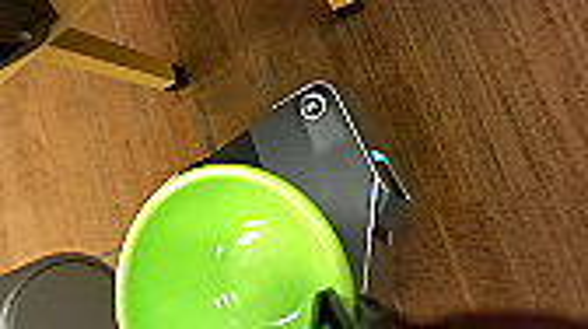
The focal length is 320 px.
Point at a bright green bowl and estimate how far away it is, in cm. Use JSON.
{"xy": [232, 257], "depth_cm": 17.7}
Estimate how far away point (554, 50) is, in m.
0.720
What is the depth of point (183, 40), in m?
1.197
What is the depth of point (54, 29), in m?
0.466
